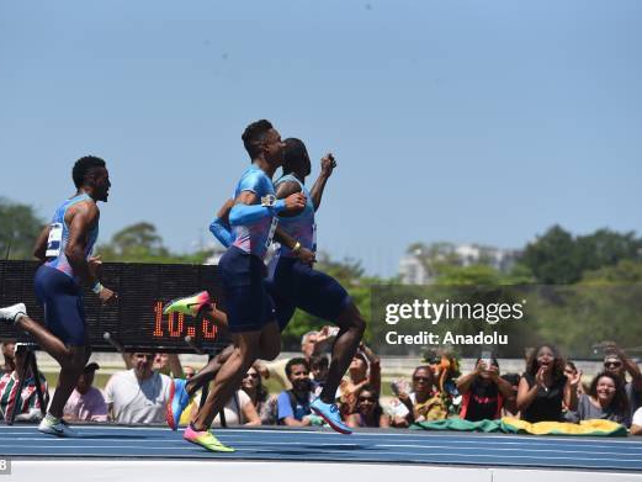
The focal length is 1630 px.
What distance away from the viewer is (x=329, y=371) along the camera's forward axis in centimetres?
1217

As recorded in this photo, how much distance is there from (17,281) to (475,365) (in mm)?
4269

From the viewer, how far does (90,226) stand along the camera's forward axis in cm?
1222

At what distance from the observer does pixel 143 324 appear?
47.1 ft

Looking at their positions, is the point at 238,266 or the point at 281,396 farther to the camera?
the point at 281,396

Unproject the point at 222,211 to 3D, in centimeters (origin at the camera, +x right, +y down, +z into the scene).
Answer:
(-75, -22, 1233)

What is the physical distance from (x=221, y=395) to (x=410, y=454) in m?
1.37

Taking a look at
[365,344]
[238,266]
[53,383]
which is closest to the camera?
[238,266]

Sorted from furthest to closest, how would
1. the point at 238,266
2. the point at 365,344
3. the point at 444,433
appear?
the point at 365,344 → the point at 444,433 → the point at 238,266

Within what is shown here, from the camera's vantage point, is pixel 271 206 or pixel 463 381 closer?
pixel 271 206

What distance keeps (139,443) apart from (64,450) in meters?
0.88

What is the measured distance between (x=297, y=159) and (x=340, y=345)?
1490mm

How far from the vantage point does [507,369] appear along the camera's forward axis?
16788 millimetres

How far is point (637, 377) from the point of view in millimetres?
15463

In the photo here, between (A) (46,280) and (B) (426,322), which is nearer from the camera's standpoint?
(A) (46,280)

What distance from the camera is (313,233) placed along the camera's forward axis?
12281 millimetres

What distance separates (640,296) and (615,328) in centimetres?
309

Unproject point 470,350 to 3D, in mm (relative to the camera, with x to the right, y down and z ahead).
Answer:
(1446, 1064, 15845)

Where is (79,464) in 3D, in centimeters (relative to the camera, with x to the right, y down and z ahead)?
(-150, 139, 1012)

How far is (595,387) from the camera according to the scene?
15146 mm

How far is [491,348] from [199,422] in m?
5.23

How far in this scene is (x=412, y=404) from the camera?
15.8 meters

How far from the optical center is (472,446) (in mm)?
11927
